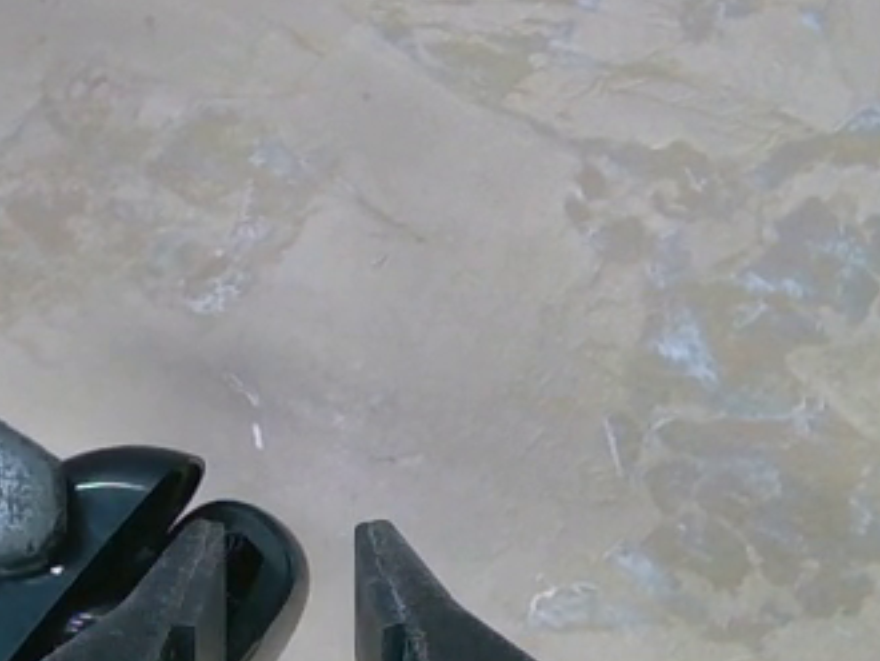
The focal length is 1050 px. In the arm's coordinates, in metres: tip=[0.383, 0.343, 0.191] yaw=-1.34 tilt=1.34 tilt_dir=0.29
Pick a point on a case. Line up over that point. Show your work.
Case: pixel (268, 582)
Spot straight below the gripper: (289, 543)
Offset right in the image ≈ -0.004 m
Offset up in the image ≈ -0.006 m
Image right, in the arm's axes = (cos(yaw), sin(yaw)) = (cos(-1.34), sin(-1.34)) = (0.229, -0.973)
Image up, in the arm's axes = (-sin(yaw), cos(yaw)) = (0.973, 0.229)
Move = offset right × image right + offset up × image up = -0.004 × (0.229, -0.973) + (-0.006) × (0.973, 0.229) = (-0.007, 0.003) m
Goal = tip + move = (0.383, 0.343) + (-0.007, 0.003) = (0.376, 0.346) m
Distance to move = √((-0.007)² + 0.003²) = 0.008 m
Lined up to begin with (within 0.02 m)? 0.008 < 0.02, so yes
